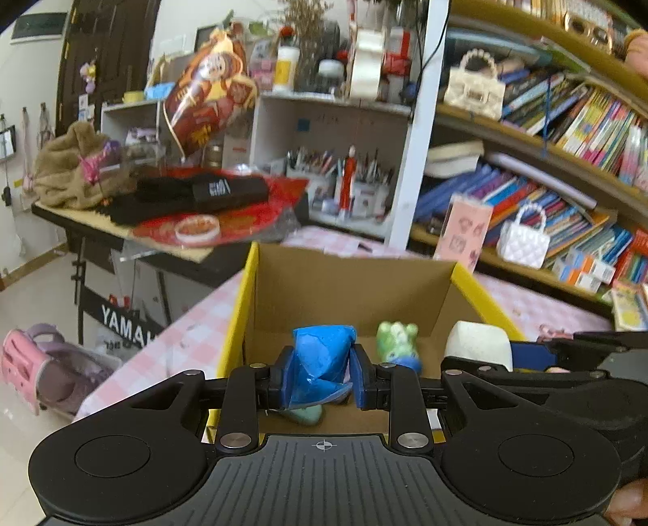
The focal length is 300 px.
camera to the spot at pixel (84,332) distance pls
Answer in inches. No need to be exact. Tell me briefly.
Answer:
The estimated depth of the spot at pixel (84,332) from the camera is 40 in.
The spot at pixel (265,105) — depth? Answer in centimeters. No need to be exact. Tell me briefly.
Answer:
From where the picture was taken, the spot at pixel (265,105) is about 71 cm away.
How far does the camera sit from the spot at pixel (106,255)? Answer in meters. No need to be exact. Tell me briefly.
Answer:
In this image, the depth of the spot at pixel (106,255) is roughly 1.60 m.
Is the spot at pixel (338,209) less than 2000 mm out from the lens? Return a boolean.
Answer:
true
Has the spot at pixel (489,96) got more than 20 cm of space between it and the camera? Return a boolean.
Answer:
true
